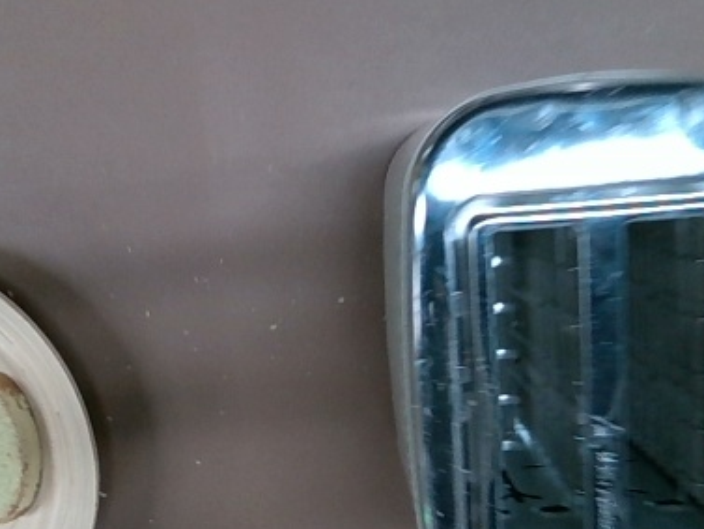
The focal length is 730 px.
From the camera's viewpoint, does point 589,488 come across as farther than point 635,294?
No

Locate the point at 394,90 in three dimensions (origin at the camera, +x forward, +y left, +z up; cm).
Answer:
(46.1, -2.6, 10.9)

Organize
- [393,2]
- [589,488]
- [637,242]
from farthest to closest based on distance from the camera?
[393,2]
[637,242]
[589,488]

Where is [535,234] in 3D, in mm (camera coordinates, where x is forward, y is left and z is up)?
(337, -82, 13)

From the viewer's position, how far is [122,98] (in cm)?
45.9

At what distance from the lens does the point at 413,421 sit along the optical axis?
0.311 meters

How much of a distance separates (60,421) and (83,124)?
0.637 ft

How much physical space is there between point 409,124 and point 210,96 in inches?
5.05

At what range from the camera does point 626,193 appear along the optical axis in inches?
11.45

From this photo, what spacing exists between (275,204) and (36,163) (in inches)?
6.34

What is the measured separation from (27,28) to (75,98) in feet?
0.176

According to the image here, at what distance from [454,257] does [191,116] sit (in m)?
0.239

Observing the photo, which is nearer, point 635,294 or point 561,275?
point 561,275

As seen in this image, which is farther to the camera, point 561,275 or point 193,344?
point 193,344

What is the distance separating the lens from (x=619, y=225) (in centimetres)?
29.4

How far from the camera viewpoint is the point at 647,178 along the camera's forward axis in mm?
290

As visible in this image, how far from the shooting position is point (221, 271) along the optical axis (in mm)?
473

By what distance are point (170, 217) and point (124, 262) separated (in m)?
0.044

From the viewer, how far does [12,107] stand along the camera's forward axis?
1.502 feet

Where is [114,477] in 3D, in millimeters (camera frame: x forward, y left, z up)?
(489, 166, -149)

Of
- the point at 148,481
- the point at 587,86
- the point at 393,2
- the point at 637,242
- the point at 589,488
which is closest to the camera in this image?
the point at 587,86

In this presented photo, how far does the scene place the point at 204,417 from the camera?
0.485 metres

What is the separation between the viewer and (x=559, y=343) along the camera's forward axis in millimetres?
323
